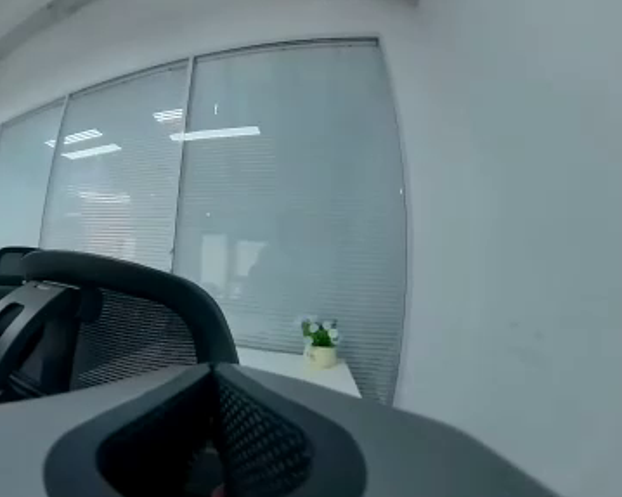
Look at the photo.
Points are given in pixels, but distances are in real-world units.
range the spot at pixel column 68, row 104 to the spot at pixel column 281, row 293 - 7.8 feet
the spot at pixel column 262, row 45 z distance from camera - 4.9 feet
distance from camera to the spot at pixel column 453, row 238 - 4.6 feet
